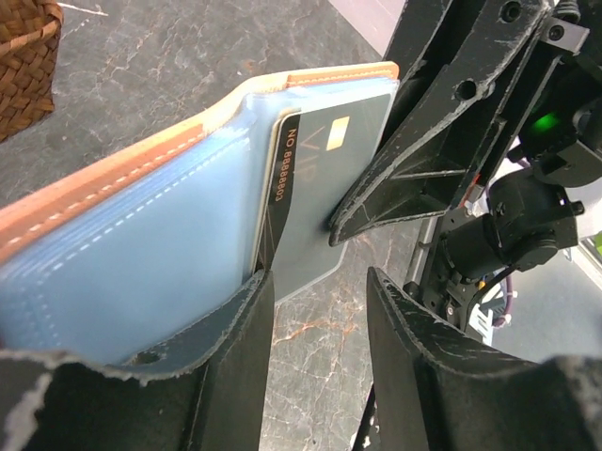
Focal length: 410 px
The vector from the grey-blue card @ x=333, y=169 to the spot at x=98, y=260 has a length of eight centimetres.
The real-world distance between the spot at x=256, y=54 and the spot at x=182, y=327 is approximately forty centimetres.
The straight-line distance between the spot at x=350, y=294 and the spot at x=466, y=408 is thirty-two centimetres.
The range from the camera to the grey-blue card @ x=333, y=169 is fourteen centimetres.
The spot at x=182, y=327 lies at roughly twelve centimetres from the camera.
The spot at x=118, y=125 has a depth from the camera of thirty-one centimetres.
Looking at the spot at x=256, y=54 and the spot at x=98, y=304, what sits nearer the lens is the spot at x=98, y=304.
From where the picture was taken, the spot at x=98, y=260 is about eight centimetres away.
